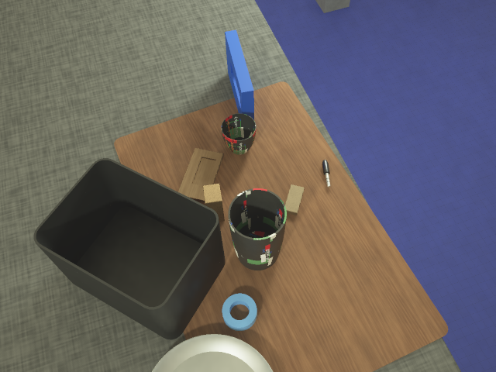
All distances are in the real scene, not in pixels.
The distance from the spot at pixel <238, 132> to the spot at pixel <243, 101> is 3 inches.
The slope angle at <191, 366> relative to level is 0 deg.
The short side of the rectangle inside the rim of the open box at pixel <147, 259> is 6 inches.
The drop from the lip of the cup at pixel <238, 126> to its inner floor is 2 inches.
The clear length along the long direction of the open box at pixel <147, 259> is 9 inches.
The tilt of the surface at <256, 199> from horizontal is 89 deg.
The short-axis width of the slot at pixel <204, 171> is 1 inch.
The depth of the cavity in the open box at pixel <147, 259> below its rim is 6 inches.
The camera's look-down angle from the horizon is 58 deg.
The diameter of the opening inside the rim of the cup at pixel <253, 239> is 3 inches.
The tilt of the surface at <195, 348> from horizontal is 38 deg.
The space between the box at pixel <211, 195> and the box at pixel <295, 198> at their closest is 4 inches.
